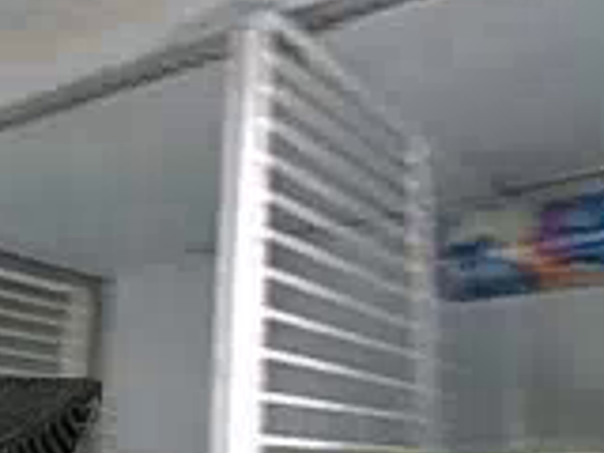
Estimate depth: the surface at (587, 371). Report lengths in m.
0.588 m
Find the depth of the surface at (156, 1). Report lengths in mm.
382 mm
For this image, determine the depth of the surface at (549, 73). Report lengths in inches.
17.5 in
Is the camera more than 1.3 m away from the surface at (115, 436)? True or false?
false
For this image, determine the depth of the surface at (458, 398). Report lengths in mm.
619 mm
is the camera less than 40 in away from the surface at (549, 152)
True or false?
true
